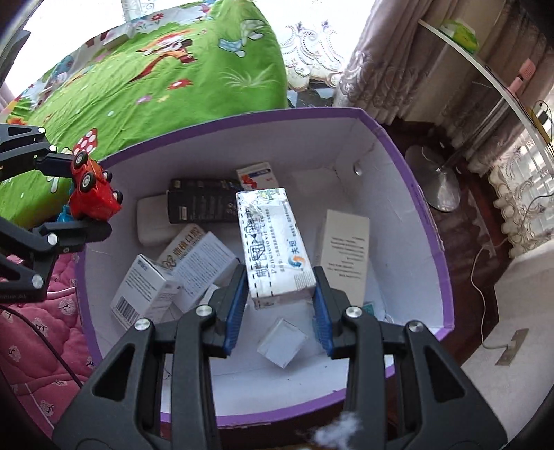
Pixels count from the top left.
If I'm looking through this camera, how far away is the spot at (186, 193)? about 0.201 m
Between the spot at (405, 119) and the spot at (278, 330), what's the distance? about 1.238 m
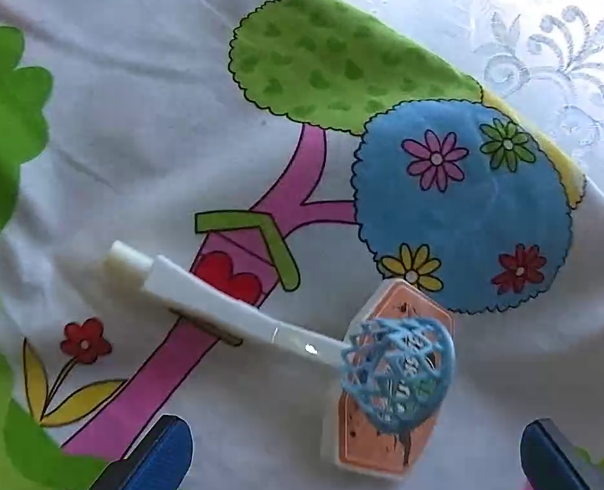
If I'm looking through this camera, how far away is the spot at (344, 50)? about 0.148 m
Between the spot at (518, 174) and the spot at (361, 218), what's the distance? about 0.062 m
